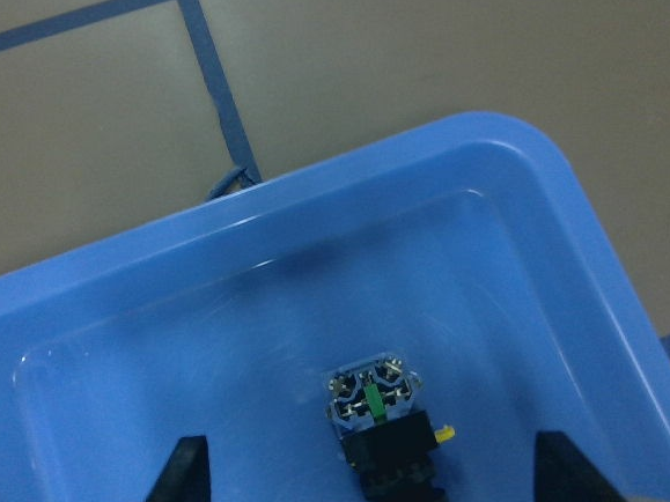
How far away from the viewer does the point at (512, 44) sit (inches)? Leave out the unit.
10.2

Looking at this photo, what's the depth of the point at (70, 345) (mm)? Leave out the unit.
220

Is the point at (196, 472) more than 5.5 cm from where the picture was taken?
Yes.

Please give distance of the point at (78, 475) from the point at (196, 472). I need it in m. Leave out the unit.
0.111

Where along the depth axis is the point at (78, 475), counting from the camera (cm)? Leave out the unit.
21.1

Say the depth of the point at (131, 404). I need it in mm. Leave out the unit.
217

